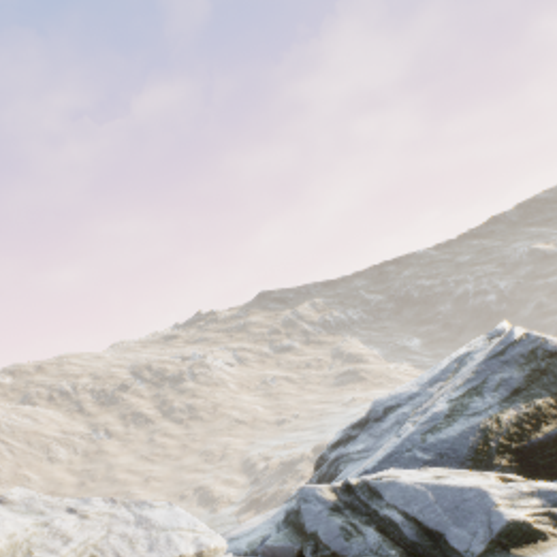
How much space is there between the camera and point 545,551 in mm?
11542

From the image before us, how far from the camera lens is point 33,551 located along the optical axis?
19528 mm

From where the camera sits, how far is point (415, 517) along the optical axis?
507 inches

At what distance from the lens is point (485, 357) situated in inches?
761

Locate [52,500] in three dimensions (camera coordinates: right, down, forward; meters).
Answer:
(-8.53, 8.50, 24.51)

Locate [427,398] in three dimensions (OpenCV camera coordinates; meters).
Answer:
(4.56, 3.83, 20.61)

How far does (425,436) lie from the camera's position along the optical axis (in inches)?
678

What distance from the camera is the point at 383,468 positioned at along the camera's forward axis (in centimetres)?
1680

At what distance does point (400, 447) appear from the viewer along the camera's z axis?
17249 millimetres

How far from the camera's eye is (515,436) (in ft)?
57.0

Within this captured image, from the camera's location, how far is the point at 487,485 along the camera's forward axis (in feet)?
42.7

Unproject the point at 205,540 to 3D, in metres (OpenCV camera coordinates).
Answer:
(-2.34, 8.56, 20.80)
